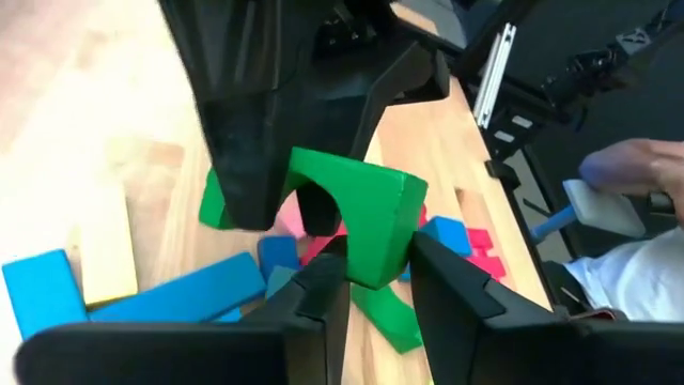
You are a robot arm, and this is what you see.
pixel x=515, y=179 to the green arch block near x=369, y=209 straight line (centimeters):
44.4
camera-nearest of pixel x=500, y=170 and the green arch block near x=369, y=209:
green arch block near x=369, y=209
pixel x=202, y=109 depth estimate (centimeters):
9.4
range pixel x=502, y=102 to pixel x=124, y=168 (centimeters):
59.7
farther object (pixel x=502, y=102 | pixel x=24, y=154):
pixel x=502, y=102
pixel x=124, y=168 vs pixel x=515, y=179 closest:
pixel x=124, y=168
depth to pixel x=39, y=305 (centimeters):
16.5
